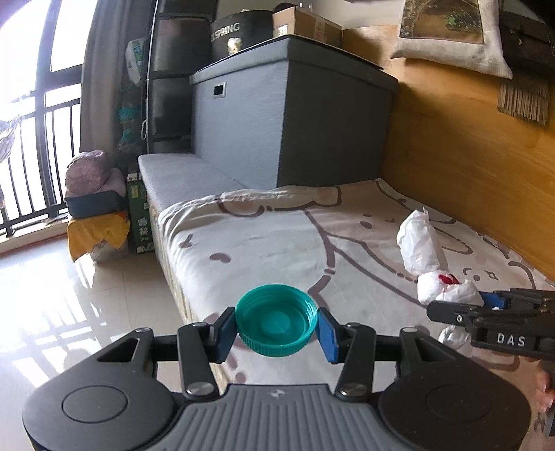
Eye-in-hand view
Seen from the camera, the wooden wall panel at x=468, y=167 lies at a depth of 472 mm.
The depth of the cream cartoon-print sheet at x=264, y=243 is 385 mm.
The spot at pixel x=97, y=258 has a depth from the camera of 1147 mm.
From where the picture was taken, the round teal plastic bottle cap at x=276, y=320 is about 145 mm away.
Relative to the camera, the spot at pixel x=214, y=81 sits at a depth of 693 mm.
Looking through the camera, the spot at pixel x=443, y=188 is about 548 mm away.
